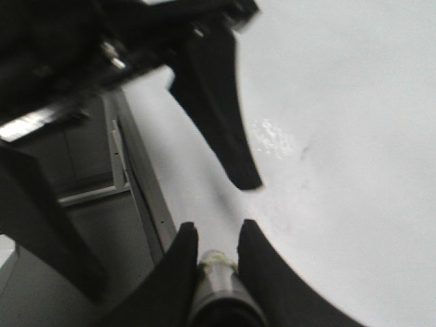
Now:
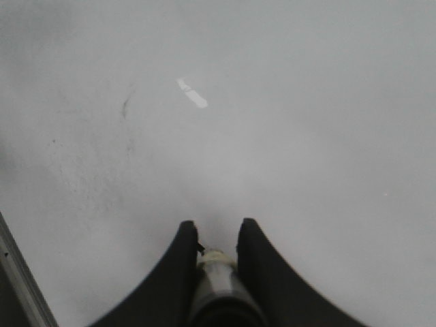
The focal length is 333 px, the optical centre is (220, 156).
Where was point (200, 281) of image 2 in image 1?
on the gripper
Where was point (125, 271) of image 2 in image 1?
hidden
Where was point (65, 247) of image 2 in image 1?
hidden
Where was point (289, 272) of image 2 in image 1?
on the gripper
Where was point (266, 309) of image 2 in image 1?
on the gripper
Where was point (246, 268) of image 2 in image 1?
on the gripper
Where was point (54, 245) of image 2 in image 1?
hidden
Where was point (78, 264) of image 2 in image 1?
hidden
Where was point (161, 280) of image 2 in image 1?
on the gripper
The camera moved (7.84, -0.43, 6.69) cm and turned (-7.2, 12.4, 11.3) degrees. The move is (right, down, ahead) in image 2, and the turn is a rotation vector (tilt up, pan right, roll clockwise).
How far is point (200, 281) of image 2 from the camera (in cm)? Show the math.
Match in image 1: it moves with the camera, so can't triangulate
Depth by eye: about 8.4 cm
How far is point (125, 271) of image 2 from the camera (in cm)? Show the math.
Match in image 1: hidden, so can't triangulate
Depth by eye: about 20.4 cm
